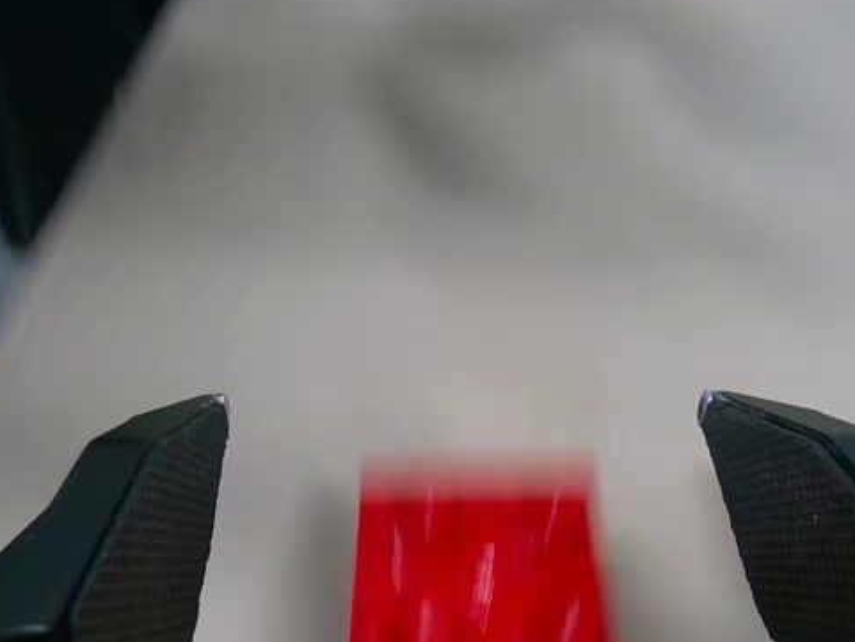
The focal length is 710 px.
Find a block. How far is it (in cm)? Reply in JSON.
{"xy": [484, 600], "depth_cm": 9.3}
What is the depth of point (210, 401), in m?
0.10
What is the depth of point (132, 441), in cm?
7.6
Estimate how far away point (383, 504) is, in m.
0.10
